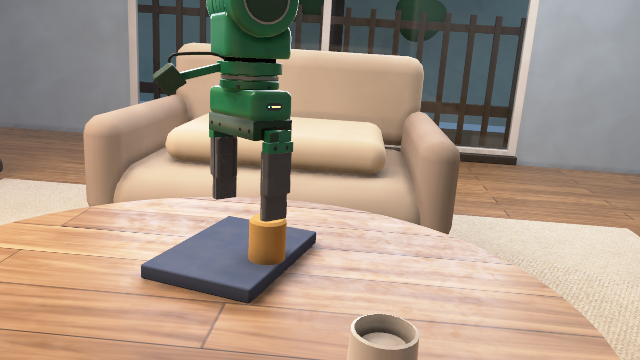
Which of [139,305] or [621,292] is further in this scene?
[621,292]

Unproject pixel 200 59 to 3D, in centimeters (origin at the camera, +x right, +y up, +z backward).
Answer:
(-56.5, 57.0, -253.6)

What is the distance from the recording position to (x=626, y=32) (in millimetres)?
4138

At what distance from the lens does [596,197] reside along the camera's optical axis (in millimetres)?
3576

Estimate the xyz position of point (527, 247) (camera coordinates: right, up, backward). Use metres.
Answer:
(0.969, -0.315, -2.505)

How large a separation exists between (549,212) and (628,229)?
1.396 feet

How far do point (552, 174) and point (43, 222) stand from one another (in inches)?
151.56

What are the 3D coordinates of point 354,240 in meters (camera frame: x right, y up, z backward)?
(0.079, -0.138, -1.221)

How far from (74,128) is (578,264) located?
4.088 meters

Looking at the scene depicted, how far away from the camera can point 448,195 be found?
1806 mm

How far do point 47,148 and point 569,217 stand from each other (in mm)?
3609

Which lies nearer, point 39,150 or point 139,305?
point 139,305

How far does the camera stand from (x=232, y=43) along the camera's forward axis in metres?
0.530

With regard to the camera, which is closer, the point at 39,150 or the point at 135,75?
the point at 39,150

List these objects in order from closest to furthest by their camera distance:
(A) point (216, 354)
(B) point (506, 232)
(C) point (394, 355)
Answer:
(C) point (394, 355) → (A) point (216, 354) → (B) point (506, 232)

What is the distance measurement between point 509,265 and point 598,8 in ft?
12.324

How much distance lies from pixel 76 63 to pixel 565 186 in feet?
13.127

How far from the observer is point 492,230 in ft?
8.902

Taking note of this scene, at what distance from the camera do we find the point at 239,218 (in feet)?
4.050

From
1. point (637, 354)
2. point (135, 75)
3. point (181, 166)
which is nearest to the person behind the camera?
point (637, 354)

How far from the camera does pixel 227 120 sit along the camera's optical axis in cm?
57.9

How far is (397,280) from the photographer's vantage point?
1.026 m

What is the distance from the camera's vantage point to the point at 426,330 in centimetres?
85.1
